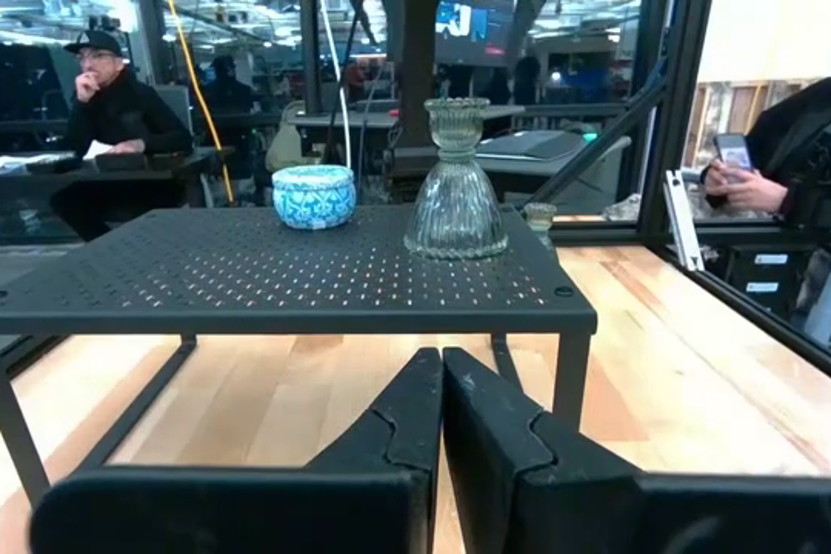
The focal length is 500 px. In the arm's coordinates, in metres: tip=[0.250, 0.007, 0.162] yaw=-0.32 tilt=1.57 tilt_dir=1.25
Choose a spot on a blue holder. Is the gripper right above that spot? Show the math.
Blue holder: pixel (313, 196)
Where the gripper would land: below the picture
Error right in the picture ≈ -0.068 m
Error up in the picture ≈ 0.273 m
Picture right, in the arm's axes = (cos(yaw), sin(yaw)) = (cos(-0.32), sin(-0.32)) = (0.949, -0.315)
Picture up, in the arm's axes = (-sin(yaw), cos(yaw)) = (0.315, 0.949)
Move = error right · picture right + error up · picture up = -0.068 · (0.949, -0.315) + 0.273 · (0.315, 0.949) = (0.021, 0.280) m
New position = tip + move = (0.250, 0.007) + (0.021, 0.280) = (0.271, 0.287) m
Distance to move = √(0.021² + 0.280²) = 0.281 m
Lined up (within 0.02 m)? 0.281 ≥ 0.02, so no
